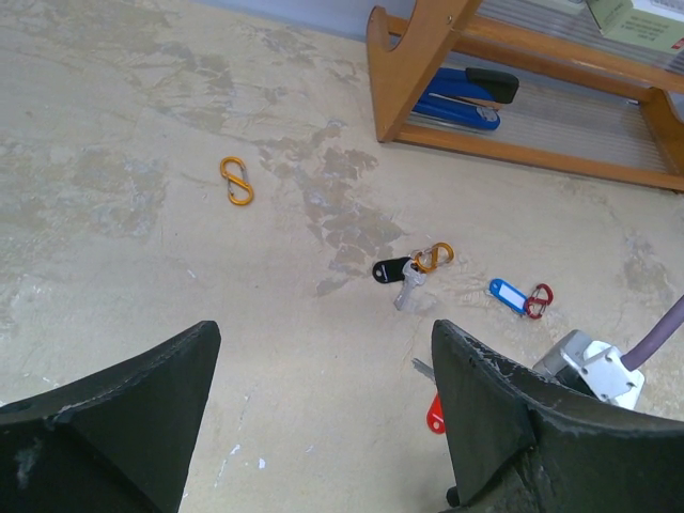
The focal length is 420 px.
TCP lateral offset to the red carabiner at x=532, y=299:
20.5 centimetres right
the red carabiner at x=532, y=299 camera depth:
43.8 centimetres
